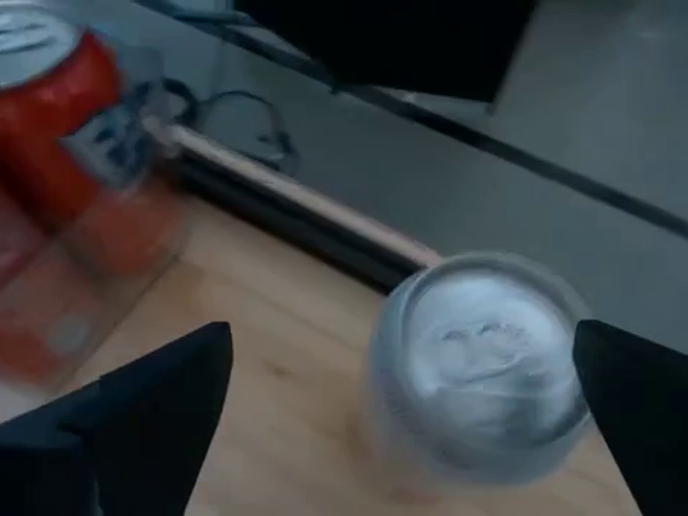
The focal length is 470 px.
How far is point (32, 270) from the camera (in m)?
0.185
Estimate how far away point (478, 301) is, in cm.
12.6
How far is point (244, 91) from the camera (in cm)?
157.7
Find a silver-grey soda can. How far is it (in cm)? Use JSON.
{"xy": [478, 416], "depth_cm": 11.0}
